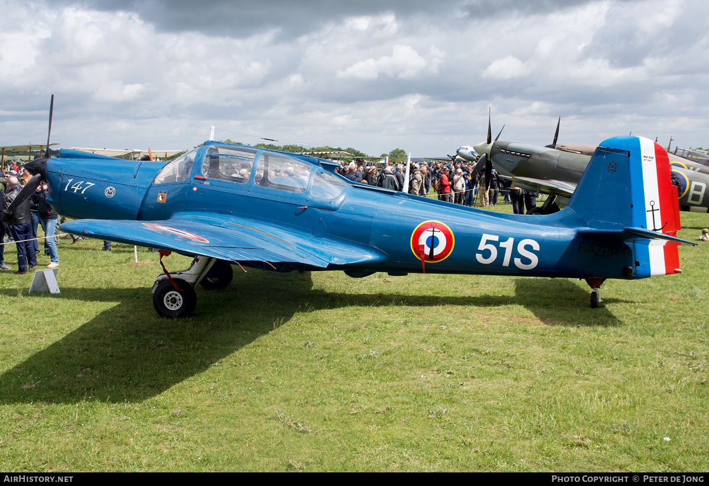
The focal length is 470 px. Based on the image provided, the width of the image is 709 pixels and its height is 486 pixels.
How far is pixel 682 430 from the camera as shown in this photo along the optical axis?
150 inches

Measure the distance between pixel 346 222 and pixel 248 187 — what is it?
1508mm

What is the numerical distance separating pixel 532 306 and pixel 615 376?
7.91 feet

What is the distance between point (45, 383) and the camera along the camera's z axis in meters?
4.63

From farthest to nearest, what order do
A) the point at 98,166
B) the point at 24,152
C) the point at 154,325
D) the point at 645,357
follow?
the point at 24,152
the point at 98,166
the point at 154,325
the point at 645,357

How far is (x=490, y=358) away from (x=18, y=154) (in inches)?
1575

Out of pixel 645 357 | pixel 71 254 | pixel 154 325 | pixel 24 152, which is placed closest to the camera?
pixel 645 357

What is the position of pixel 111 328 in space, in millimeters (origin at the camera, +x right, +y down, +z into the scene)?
(-3182, 1113, 6172)

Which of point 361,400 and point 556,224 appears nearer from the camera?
point 361,400

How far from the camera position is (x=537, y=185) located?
14.1 meters

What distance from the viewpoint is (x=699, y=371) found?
4.92 meters

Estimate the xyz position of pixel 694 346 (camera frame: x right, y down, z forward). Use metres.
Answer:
(4.00, 1.22, 5.55)

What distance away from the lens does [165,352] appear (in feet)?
17.9

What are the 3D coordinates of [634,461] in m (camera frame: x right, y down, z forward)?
(2.04, 1.59, 3.44)

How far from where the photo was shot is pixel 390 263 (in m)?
6.88

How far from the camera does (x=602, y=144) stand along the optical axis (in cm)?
688

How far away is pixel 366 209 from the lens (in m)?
6.85

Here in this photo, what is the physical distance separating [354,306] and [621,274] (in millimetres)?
3873

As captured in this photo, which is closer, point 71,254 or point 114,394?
point 114,394

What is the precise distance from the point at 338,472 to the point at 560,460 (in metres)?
1.63

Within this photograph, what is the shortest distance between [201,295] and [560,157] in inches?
480

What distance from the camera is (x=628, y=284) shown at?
857 cm

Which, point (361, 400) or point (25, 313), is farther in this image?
point (25, 313)
